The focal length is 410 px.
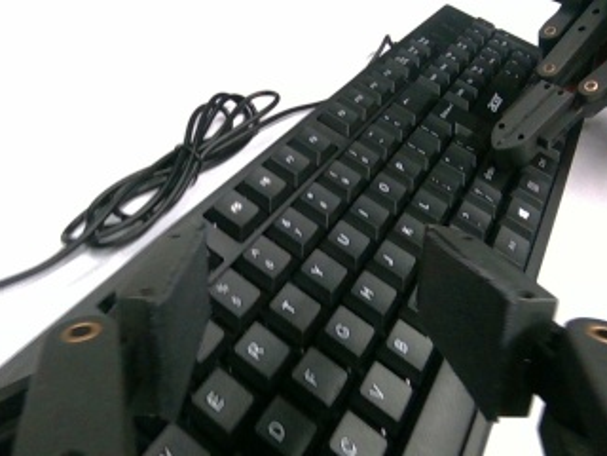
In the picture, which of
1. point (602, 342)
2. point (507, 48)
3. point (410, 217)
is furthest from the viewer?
point (507, 48)

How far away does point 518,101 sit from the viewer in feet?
0.69

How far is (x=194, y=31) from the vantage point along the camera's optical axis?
0.899ft

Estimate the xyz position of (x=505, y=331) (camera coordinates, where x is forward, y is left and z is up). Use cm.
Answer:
(7.2, -3.4, -1.8)

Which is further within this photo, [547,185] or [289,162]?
[547,185]

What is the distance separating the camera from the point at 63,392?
0.05 m

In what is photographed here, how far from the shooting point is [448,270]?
3.52 inches

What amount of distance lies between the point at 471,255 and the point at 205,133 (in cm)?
15.0

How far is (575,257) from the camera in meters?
0.21

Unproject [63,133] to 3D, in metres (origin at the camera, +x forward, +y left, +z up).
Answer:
(0.193, 0.117, 0.046)

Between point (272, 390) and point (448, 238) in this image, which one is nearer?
point (448, 238)

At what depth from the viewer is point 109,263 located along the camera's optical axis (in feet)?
0.51

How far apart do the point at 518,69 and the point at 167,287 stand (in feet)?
1.01

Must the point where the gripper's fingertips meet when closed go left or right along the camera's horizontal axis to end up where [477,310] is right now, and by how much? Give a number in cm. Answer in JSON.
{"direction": "right", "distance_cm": 3.0}

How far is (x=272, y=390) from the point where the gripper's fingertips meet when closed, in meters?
0.05

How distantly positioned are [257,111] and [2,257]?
0.14 meters

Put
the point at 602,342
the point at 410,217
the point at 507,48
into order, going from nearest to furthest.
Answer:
the point at 602,342
the point at 410,217
the point at 507,48

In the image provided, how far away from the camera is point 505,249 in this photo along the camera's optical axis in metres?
0.18

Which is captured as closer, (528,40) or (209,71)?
(209,71)

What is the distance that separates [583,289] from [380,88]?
14.3cm

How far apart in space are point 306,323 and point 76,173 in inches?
4.93

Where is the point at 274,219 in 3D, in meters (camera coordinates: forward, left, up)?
(0.164, 0.012, 0.003)

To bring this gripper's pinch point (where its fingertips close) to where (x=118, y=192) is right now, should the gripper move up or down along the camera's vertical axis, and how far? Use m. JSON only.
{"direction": "up", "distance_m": 0.022}

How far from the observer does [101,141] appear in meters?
0.20

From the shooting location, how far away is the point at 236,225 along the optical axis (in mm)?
154

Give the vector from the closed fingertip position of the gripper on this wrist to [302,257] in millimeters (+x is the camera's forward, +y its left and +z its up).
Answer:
(43, 3, -4)

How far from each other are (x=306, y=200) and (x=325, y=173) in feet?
0.07
